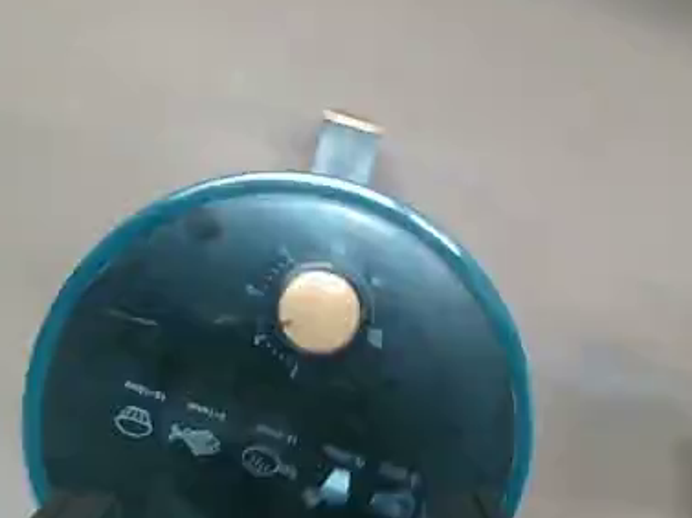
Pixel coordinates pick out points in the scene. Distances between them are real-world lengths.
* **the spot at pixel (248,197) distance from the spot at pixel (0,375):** 36.2 cm
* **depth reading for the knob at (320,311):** 26.5 cm
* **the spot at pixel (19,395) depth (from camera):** 53.9 cm
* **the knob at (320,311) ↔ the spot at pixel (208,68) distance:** 32.8 cm
